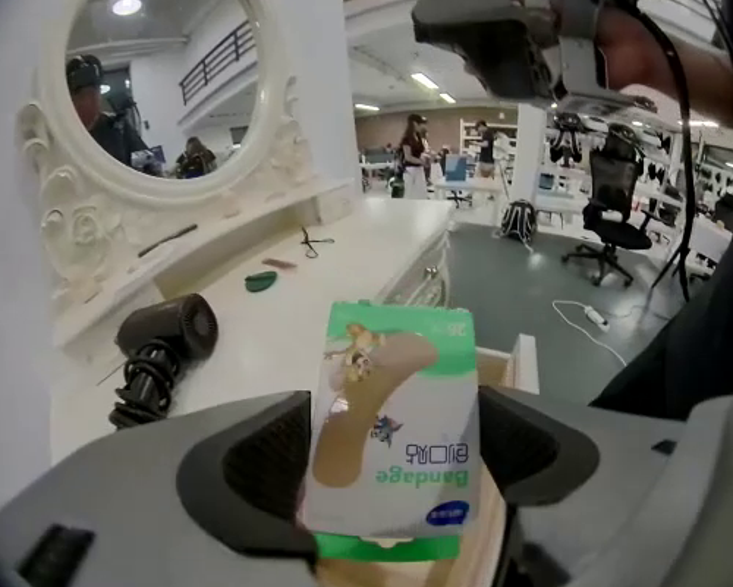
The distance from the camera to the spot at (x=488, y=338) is 1052 millimetres.
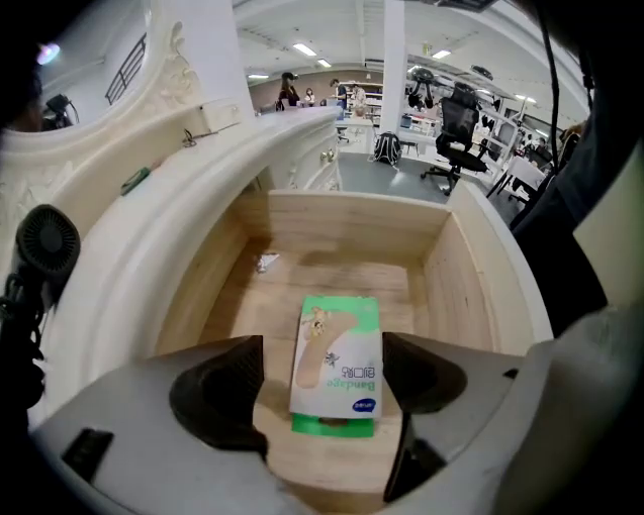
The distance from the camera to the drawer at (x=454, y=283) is 115 millimetres.
